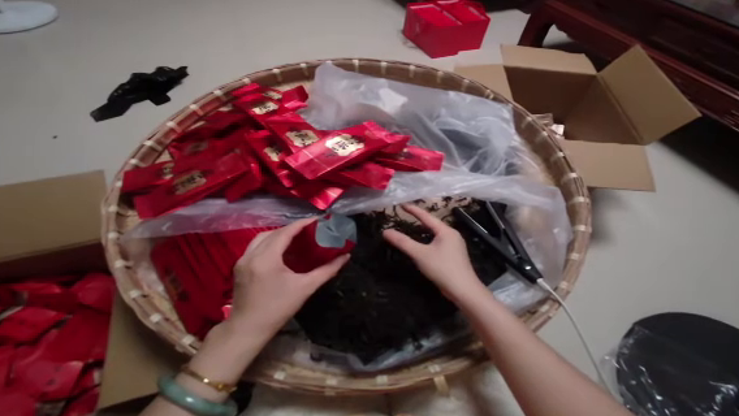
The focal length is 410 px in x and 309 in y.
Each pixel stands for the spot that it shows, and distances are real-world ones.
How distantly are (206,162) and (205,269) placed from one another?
18.9 centimetres

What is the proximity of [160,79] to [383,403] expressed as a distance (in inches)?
54.60

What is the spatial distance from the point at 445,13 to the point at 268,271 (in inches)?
63.46

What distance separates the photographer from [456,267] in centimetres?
46.0

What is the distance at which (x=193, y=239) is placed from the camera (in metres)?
0.56

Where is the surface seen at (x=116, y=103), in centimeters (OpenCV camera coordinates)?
(-83.7, -46.2, 132.2)

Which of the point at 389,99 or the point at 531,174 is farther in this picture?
the point at 531,174

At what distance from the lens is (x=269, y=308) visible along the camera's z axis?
412mm

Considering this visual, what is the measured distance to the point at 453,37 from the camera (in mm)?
1468

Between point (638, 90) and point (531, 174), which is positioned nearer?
point (531, 174)

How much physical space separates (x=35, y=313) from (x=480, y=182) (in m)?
0.77

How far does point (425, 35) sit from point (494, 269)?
1.37 meters

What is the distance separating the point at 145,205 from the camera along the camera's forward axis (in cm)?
55.6

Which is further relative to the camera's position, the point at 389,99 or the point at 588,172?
the point at 588,172

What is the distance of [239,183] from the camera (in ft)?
1.82

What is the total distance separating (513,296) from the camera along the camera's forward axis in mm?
539

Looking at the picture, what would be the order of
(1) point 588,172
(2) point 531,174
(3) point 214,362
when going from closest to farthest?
(3) point 214,362, (2) point 531,174, (1) point 588,172

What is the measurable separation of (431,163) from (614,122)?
0.76m

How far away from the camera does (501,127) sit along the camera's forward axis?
0.62 m

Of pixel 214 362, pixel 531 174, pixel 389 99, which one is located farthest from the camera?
pixel 531 174

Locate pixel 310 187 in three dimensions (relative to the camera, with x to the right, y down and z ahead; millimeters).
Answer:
(-72, -38, 525)

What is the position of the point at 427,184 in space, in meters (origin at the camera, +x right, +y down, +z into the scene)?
(0.077, -0.044, 0.532)

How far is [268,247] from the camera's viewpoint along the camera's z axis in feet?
1.35
